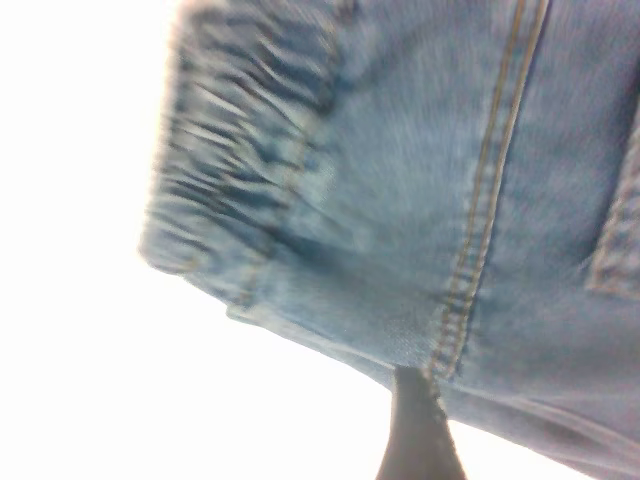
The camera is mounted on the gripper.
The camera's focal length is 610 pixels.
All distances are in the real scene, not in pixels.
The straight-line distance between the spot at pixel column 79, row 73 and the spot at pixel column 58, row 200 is 2.5 inches.
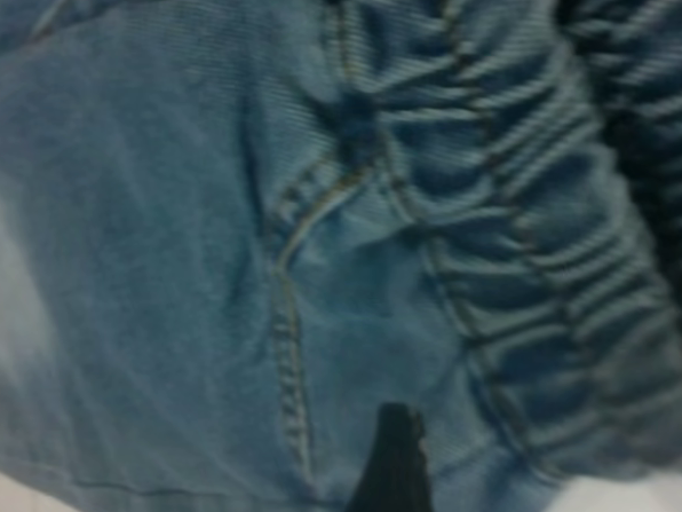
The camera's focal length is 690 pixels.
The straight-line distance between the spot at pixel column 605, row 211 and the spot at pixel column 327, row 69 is 2.8 inches.
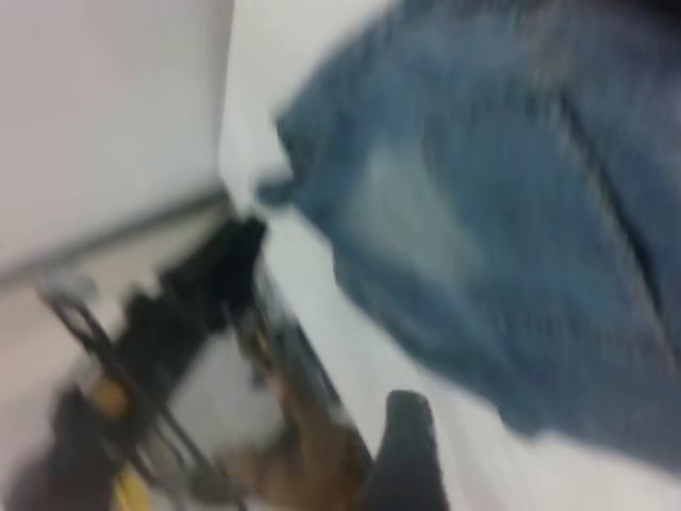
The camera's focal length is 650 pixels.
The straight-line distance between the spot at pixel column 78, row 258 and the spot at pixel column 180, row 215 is 7.2 inches.
